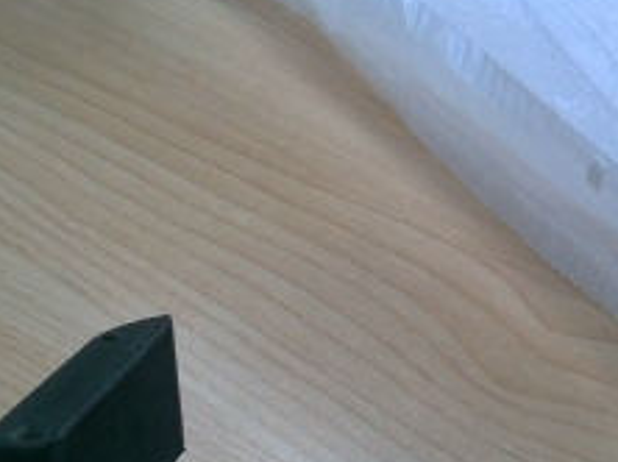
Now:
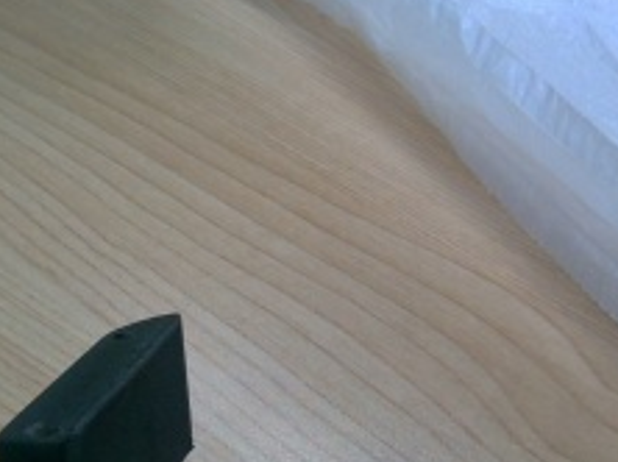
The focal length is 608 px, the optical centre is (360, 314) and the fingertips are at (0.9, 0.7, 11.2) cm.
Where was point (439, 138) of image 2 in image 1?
[386, 109]
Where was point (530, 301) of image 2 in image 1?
[477, 256]
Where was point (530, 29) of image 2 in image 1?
[466, 3]
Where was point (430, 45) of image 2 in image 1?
[375, 24]
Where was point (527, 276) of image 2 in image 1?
[474, 234]
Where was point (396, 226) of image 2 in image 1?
[350, 194]
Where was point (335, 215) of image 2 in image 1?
[293, 187]
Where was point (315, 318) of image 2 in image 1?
[276, 278]
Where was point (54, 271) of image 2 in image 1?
[23, 247]
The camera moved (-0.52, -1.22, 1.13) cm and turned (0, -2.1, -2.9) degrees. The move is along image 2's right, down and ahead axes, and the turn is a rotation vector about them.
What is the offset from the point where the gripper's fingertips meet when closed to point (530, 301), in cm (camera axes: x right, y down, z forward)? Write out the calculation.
Same point in image 1: (477, 256)
Lens distortion: small
With the camera's turn undone = (477, 256) rotated by (0, 2.1, 2.9) degrees = (503, 262)
Parallax in y = 262 - 301 = -39 px
Pixels from centre = 262 - 314 = -52 px
Depth = (focal length * move down - pixels from centre * move ahead) / parallax = (608 * (-1.22) - (-52) * 1.13) / (-39) = (-741.76 - (-58.76)) / (-39) = -683 / (-39) = 17.5 cm
Right of the camera = (x - centre x) * depth / focal length = (530 - 360) * 17.5 / 608 = 4.9 cm
Down from the camera = (y - centre y) * depth / focal length = (301 - 314) * 17.5 / 608 = -0.4 cm
From the fingertips = (right, down, depth) - fingertips = (4.9, -0.4, 17.5) - (0.9, 0.7, 11.2) = (4.0, -1.1, 6.3) cm
Between the fingers? no
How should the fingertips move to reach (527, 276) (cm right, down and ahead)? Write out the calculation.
Same point in image 1: (474, 234)
Lens distortion: small
With the camera's turn undone = (474, 234) rotated by (0, 2.1, 2.9) degrees = (501, 240)
Parallax in y = 240 - 276 = -36 px
Pixels from centre = 240 - 314 = -74 px
Depth = (focal length * move down - pixels from centre * move ahead) / parallax = (608 * (-1.22) - (-74) * 1.13) / (-36) = (-741.76 - (-83.62)) / (-36) = -658.14 / (-36) = 18.3 cm
Right of the camera = (x - centre x) * depth / focal length = (527 - 360) * 18.3 / 608 = 5.0 cm
Down from the camera = (y - centre y) * depth / focal length = (276 - 314) * 18.3 / 608 = -1.1 cm
From the fingertips = (right, down, depth) - fingertips = (5.0, -1.1, 18.3) - (0.9, 0.7, 11.2) = (4.1, -1.8, 7.1) cm
Between the fingers? no
